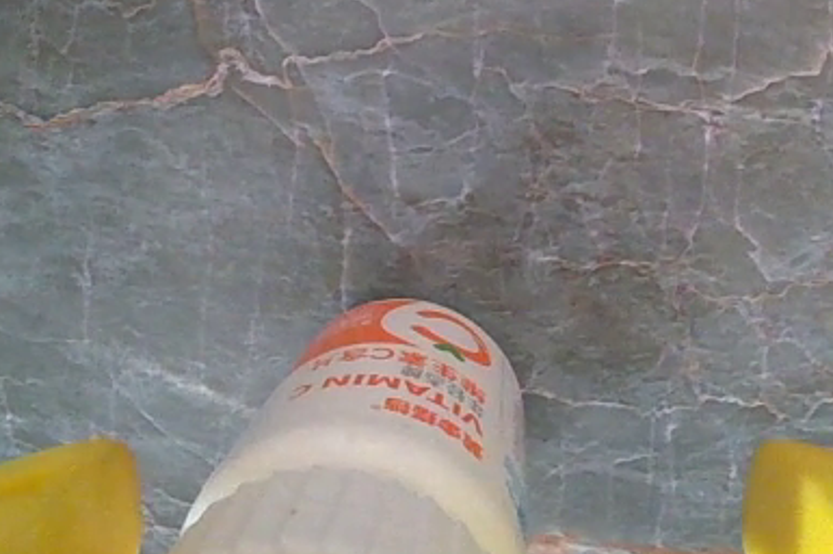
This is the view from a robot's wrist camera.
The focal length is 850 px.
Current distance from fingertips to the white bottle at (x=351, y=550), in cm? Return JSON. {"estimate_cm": 1.7}
